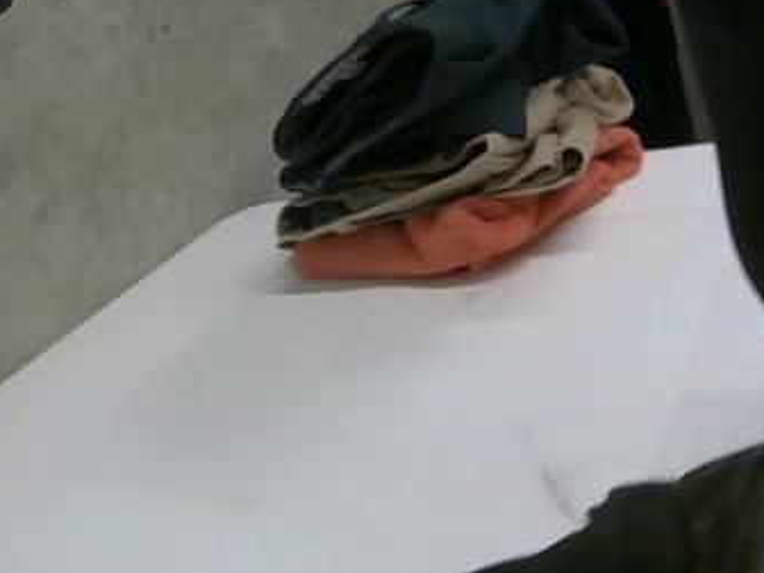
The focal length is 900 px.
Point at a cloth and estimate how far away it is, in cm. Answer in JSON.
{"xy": [480, 230], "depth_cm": 57.7}
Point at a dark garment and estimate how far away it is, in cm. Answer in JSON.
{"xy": [439, 76], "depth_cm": 54.2}
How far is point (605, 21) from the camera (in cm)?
63.1
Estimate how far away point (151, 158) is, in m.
0.899
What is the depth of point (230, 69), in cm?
100.7
